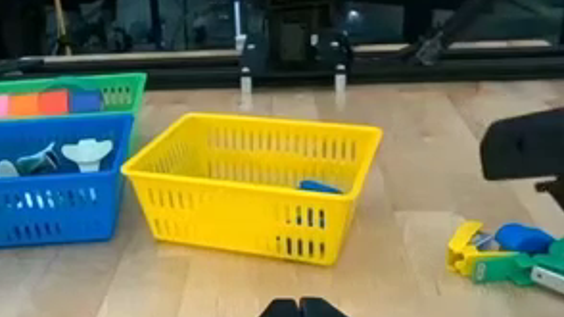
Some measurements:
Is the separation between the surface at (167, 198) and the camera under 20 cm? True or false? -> False.
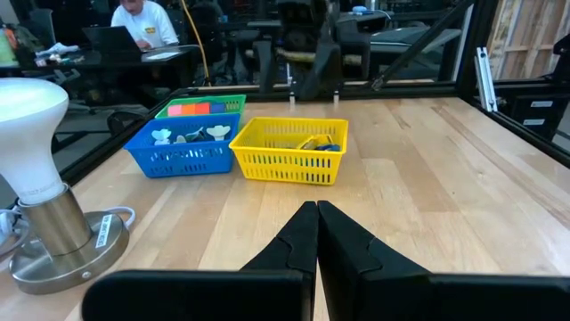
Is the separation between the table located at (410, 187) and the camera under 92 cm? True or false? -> True.
